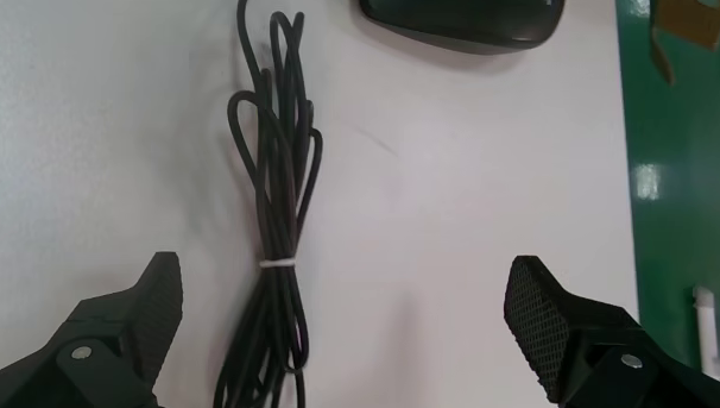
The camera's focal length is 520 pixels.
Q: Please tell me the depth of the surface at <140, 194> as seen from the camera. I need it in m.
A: 0.192 meters
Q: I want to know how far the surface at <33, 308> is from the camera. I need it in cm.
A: 17.1 centimeters
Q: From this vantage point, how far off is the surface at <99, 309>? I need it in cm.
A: 10.9 centimeters
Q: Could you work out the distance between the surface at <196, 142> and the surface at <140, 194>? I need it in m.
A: 0.030 meters
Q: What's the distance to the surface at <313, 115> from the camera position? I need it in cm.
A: 22.4 centimeters
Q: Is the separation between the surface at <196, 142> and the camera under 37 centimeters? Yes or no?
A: Yes
